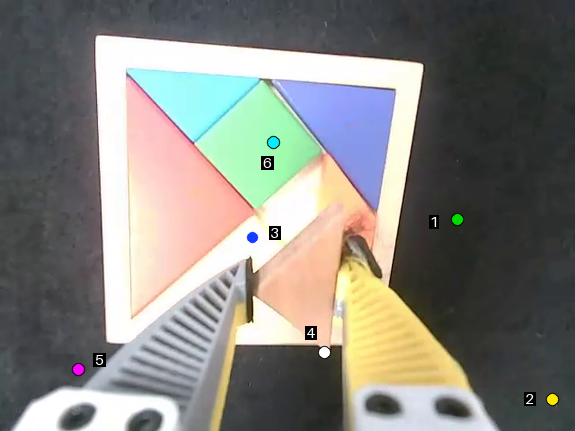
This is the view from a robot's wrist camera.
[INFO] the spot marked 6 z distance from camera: 6 inches
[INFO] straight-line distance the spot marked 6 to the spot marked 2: 7 inches
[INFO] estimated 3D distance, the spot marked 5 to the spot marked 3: 4 inches
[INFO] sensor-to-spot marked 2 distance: 8 inches
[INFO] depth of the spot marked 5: 7 inches
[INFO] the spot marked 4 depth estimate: 7 inches
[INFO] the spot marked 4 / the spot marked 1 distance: 3 inches
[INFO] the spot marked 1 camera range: 7 inches
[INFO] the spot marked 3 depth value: 7 inches
